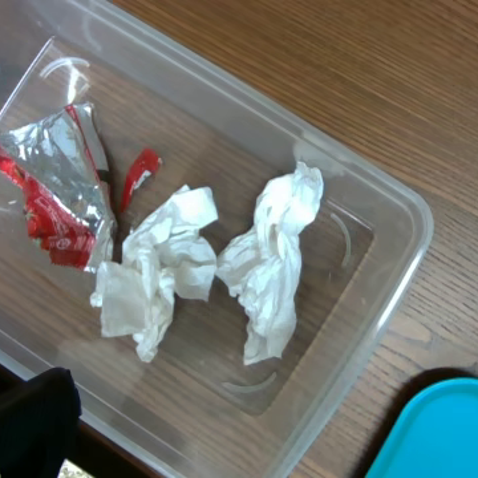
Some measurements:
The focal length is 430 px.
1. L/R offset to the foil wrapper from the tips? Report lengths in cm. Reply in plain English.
That's 17.0 cm to the left.
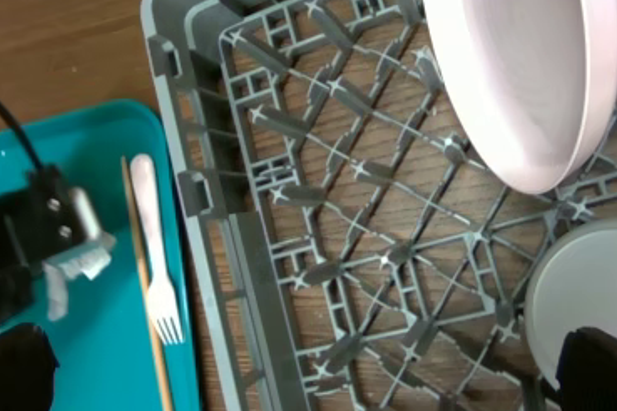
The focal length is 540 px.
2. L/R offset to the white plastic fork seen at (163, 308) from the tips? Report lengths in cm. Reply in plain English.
That's 11.6 cm to the left.
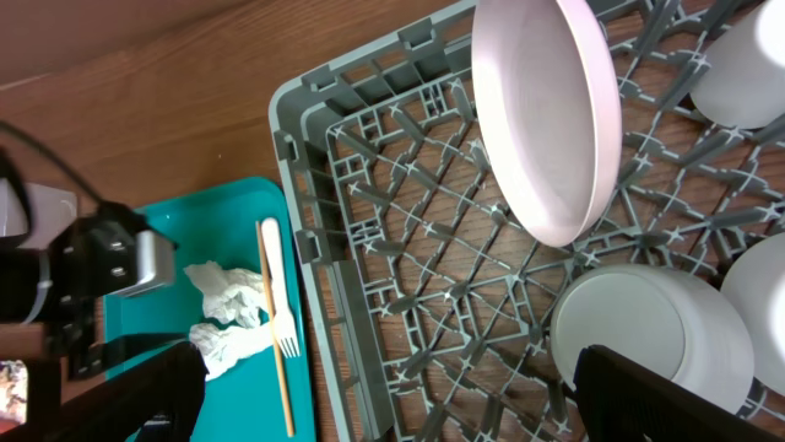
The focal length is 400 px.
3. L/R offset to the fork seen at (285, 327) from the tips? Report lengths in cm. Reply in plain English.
That's 11.6 cm to the left.
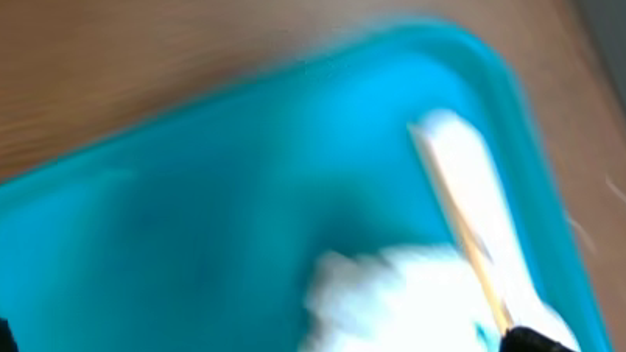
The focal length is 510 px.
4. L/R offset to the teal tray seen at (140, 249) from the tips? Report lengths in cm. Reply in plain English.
That's 6.1 cm to the left.
